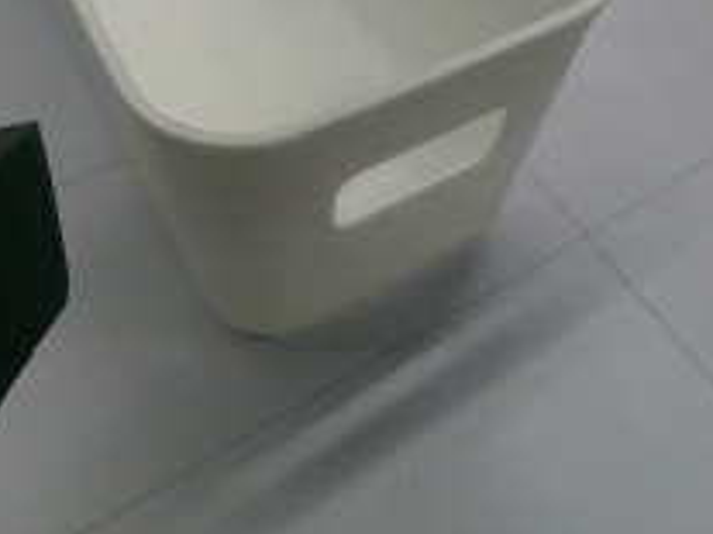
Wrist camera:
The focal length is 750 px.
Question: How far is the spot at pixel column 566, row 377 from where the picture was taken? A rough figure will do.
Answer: roughly 8 inches

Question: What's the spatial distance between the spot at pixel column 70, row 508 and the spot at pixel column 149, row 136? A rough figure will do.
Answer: roughly 4 inches

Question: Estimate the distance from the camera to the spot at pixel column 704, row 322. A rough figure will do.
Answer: roughly 8 inches

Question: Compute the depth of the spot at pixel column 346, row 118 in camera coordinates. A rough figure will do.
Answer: roughly 5 inches

